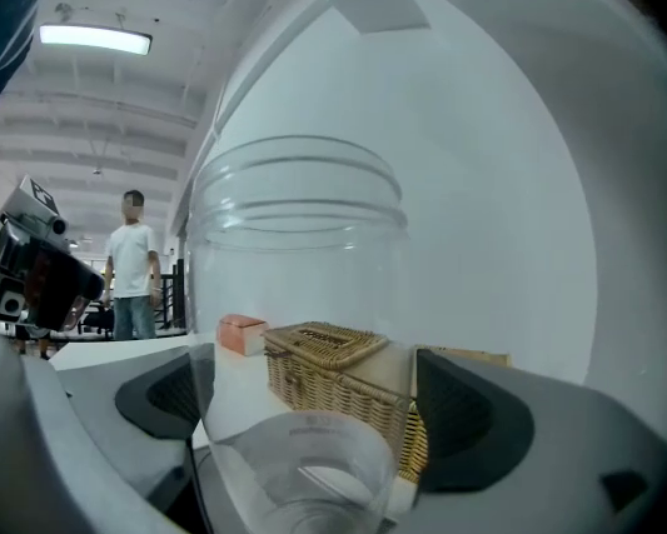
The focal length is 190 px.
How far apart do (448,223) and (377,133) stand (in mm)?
229

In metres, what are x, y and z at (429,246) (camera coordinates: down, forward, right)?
(-0.028, 0.267, 0.143)

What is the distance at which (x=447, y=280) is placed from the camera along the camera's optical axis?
250 millimetres

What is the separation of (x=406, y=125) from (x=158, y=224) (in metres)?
6.151

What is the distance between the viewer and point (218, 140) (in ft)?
3.700

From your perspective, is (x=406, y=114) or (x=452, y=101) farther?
(x=406, y=114)

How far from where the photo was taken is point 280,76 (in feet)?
1.924

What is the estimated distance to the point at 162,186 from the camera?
329.1 centimetres

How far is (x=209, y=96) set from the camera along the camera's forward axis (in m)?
1.594

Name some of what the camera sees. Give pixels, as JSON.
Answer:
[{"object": "person", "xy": [134, 261]}, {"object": "cup", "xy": [297, 342]}]

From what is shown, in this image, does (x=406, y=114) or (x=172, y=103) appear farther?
(x=172, y=103)

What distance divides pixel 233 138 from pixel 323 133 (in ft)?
2.792

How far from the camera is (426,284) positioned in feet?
0.885

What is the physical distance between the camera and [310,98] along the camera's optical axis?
45.3 cm

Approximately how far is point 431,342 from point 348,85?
1.929ft

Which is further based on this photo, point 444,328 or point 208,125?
point 208,125

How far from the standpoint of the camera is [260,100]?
2.272ft

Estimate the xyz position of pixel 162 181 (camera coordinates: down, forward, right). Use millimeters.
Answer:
(-2014, 3196, -4101)
